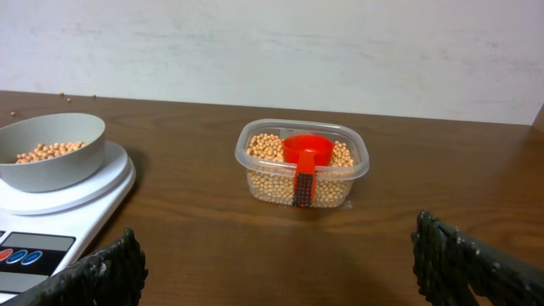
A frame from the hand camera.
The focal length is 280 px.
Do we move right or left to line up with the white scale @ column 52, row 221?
left

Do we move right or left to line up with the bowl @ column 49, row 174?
left

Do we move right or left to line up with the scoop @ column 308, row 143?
right

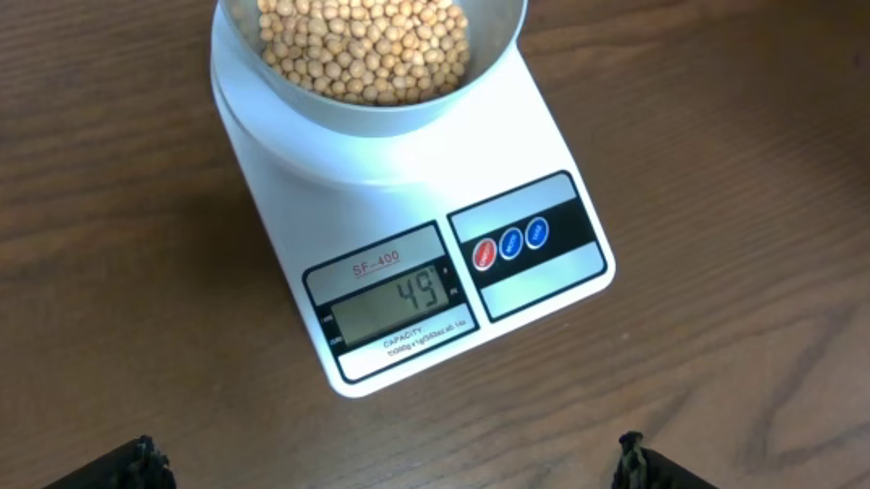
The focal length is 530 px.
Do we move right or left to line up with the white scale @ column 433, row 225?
right

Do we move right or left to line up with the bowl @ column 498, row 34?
right

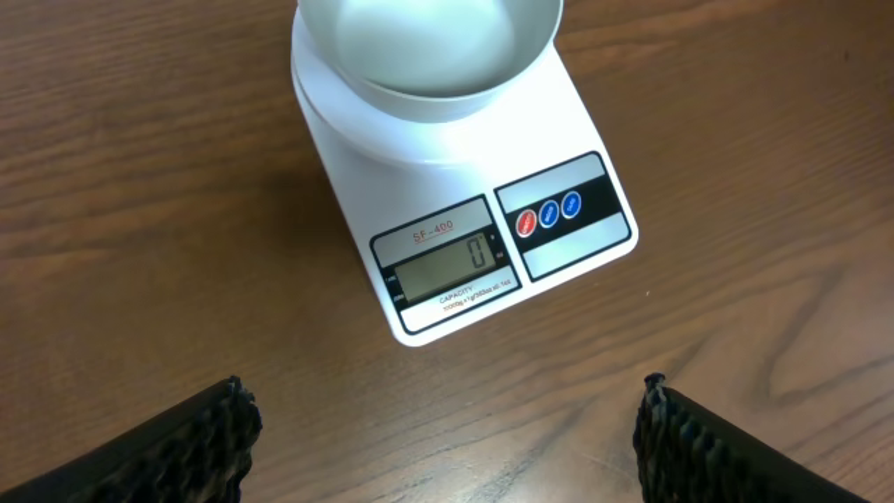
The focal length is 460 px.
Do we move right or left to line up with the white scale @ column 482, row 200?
right

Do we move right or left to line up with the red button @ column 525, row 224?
right

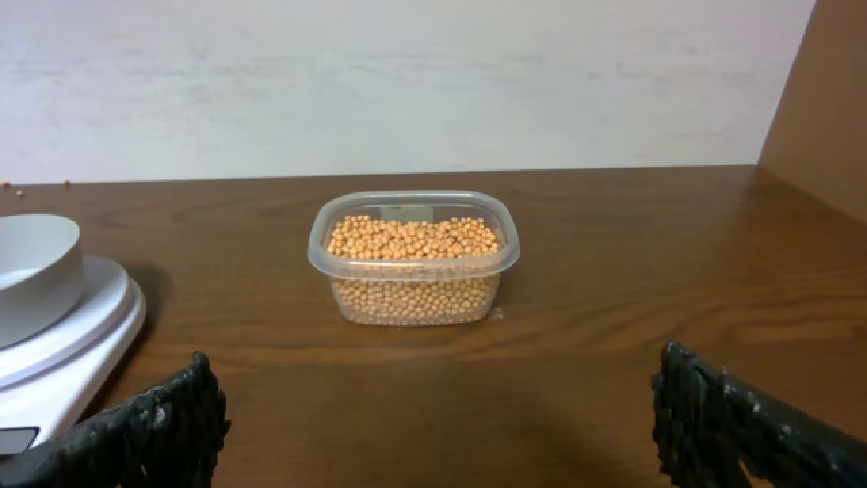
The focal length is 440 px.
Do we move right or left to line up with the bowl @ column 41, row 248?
left

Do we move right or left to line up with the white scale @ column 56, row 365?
left

